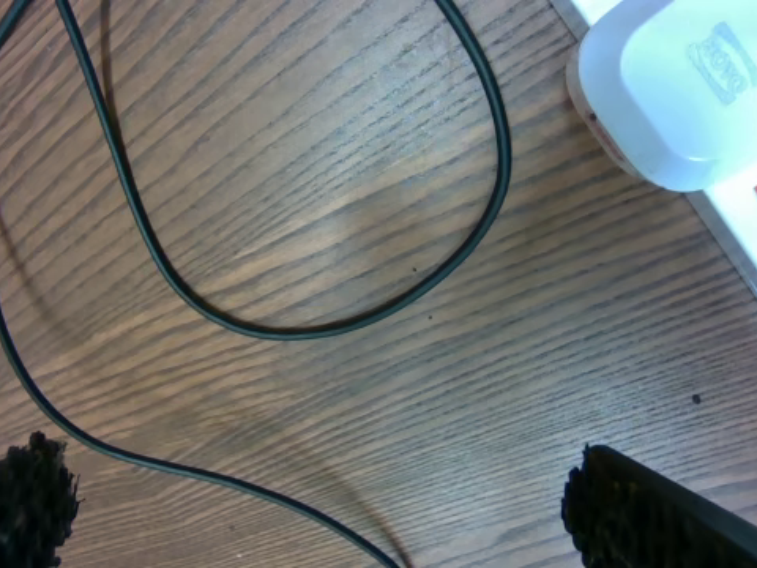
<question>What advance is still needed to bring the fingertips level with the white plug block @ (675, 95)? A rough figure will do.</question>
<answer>Approximately 52 millimeters</answer>
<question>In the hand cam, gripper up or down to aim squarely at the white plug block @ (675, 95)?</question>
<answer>Up</answer>
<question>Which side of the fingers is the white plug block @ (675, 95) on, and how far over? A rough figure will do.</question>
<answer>79 millimeters to the right</answer>
